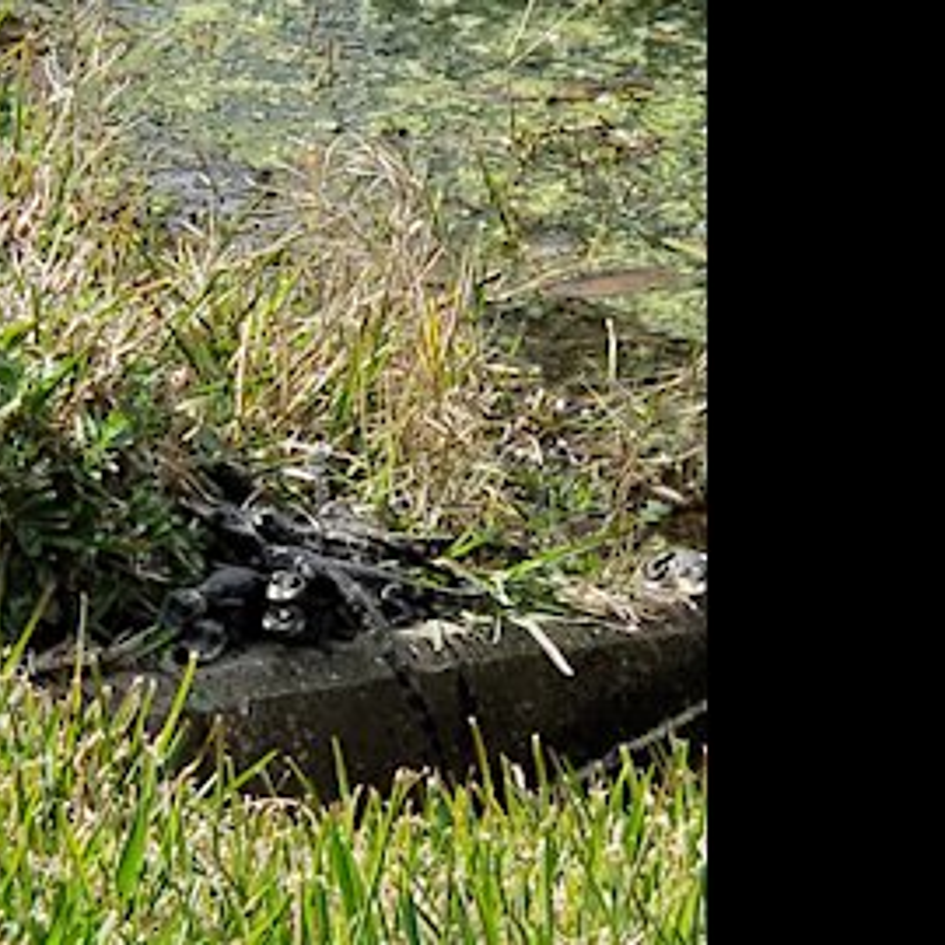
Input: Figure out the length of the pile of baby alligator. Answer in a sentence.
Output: In the real world, the longest dimension of the pile of baby alligator is about 0.42 meters.
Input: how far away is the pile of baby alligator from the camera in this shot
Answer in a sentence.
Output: Seen from the camera, the pile of baby alligator lies at a depth of 4.78 meters.
